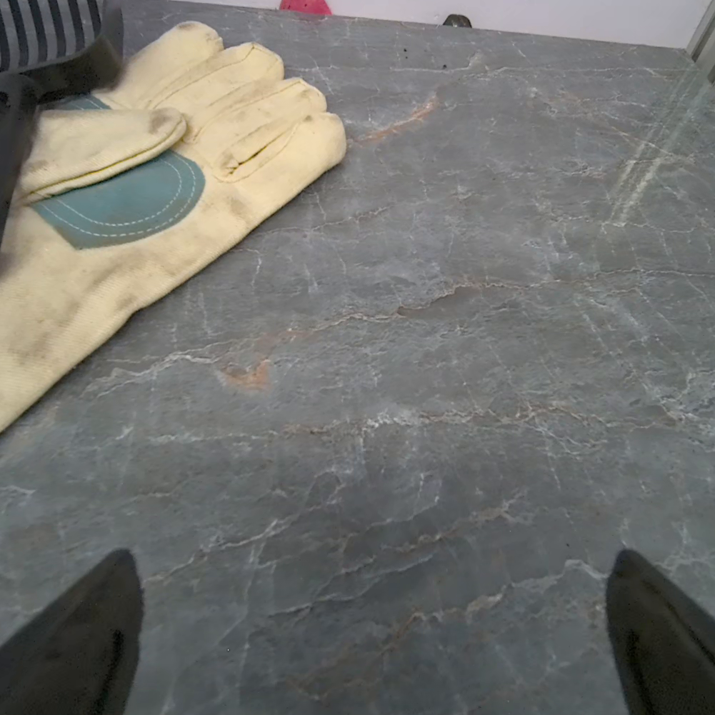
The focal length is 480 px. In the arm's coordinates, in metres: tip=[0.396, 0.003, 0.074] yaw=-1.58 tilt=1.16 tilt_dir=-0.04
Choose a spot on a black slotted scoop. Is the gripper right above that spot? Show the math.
Black slotted scoop: pixel (28, 26)
Going straight down, the gripper lands at: (356, 635)
Error right in the picture ≈ -0.196 m
Error up in the picture ≈ 0.271 m
Picture right, in the arm's axes = (cos(yaw), sin(yaw)) = (cos(-1.58), sin(-1.58)) = (-0.009, -1.000)
Picture up, in the arm's axes = (-sin(yaw), cos(yaw)) = (1.000, -0.009)
Move = error right × picture right + error up × picture up = -0.196 × (-0.009, -1.000) + 0.271 × (1.000, -0.009) = (0.273, 0.194) m
Target = tip + move = (0.396, 0.003) + (0.273, 0.194) = (0.669, 0.197) m
Distance to move = √(0.273² + 0.194²) = 0.335 m
Lined up (within 0.02 m)? 0.335 ≥ 0.02, so no
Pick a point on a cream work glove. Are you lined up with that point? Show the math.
Cream work glove: pixel (14, 336)
Going straight down, the gripper lands at: (356, 635)
Error right in the picture ≈ -0.125 m
Error up in the picture ≈ 0.081 m
Picture right, in the arm's axes = (cos(yaw), sin(yaw)) = (cos(-1.58), sin(-1.58)) = (-0.009, -1.000)
Picture up, in the arm's axes = (-sin(yaw), cos(yaw)) = (1.000, -0.009)
Move = error right × picture right + error up × picture up = -0.125 × (-0.009, -1.000) + 0.081 × (1.000, -0.009) = (0.082, 0.124) m
Target = tip + move = (0.396, 0.003) + (0.082, 0.124) = (0.478, 0.127) m
Distance to move = √(0.082² + 0.124²) = 0.149 m
Lined up (within 0.02 m)? 0.149 ≥ 0.02, so no
